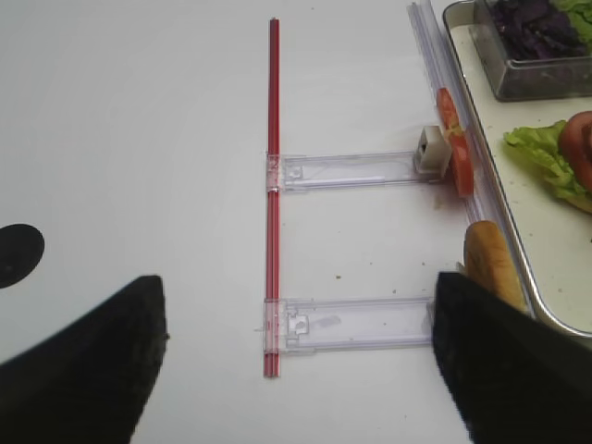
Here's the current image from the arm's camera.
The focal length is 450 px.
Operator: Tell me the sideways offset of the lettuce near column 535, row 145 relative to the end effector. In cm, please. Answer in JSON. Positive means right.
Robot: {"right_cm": 20.3}
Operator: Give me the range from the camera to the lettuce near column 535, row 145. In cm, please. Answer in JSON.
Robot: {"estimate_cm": 38.7}
